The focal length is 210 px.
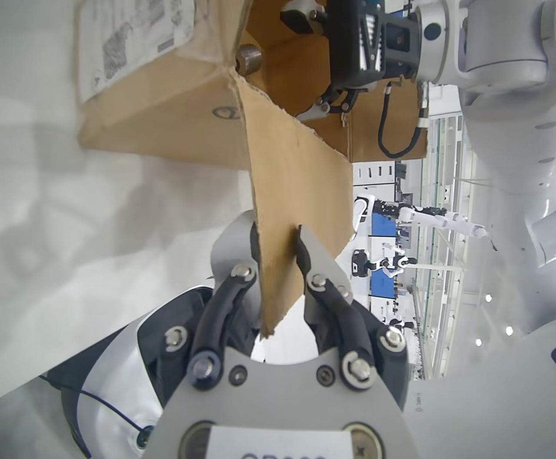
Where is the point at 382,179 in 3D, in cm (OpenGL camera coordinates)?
(137.4, 69.9, -288.0)

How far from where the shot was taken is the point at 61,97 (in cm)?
14.7

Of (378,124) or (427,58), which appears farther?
(378,124)

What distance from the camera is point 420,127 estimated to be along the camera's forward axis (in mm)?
245

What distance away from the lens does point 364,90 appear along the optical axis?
9.53 inches

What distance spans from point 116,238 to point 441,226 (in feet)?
7.372

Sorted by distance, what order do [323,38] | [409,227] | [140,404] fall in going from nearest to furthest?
[323,38], [140,404], [409,227]

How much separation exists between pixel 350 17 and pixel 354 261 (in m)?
4.908

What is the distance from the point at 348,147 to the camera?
33.3cm

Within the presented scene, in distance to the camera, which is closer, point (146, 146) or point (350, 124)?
point (146, 146)

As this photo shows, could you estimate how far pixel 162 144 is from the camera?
0.594 ft

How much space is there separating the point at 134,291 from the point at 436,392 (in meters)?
0.509

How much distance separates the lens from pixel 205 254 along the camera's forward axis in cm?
28.7

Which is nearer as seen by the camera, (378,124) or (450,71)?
(450,71)

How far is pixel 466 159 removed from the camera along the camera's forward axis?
6.303m

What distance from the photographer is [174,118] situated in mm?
129

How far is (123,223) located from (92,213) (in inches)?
1.03

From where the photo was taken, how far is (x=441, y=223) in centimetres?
180.2

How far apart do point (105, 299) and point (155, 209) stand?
9.7cm

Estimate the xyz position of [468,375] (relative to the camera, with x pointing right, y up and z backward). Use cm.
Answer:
(34.3, -27.3, -35.5)

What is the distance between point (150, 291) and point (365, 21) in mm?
305

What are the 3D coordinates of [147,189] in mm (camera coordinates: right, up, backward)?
(-143, 41, -212)

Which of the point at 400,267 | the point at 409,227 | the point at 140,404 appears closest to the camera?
the point at 140,404
